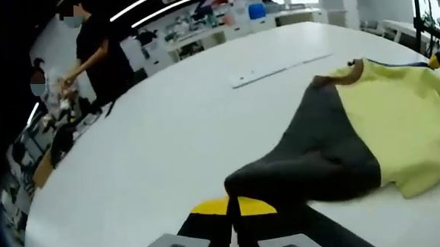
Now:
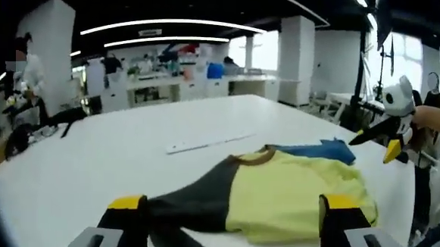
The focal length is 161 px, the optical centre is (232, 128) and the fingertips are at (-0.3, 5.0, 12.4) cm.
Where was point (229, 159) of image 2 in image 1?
[317, 81]
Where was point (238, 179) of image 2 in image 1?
[346, 104]
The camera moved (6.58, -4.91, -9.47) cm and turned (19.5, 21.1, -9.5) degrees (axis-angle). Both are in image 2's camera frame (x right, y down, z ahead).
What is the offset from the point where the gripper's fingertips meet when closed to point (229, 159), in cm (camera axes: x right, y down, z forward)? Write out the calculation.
In image 1: (317, 81)
Lens distortion: too large to triangulate
Estimated depth ≈ 39.2 cm
Right of the camera = (x − centre x) × depth ÷ focal length = (229 − 232) × 39.2 ÷ 161 = -0.7 cm
Down from the camera = (y − centre y) × depth ÷ focal length = (159 − 128) × 39.2 ÷ 161 = 7.5 cm
Offset = (right, down, depth) − fingertips = (-0.7, 7.5, 39.2) − (-0.3, 5.0, 12.4) = (-0.4, 2.5, 26.8) cm
Between the fingers? no
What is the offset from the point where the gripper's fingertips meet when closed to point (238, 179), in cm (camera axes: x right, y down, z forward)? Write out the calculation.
In image 1: (346, 104)
Lens distortion: too large to triangulate
Estimated depth ≈ 32.6 cm
Right of the camera ≈ 1.2 cm
Down from the camera ≈ 10.7 cm
Offset = (right, down, depth) − fingertips = (1.2, 10.7, 32.6) − (-0.3, 5.0, 12.4) = (1.5, 5.7, 20.2) cm
Between the fingers? no
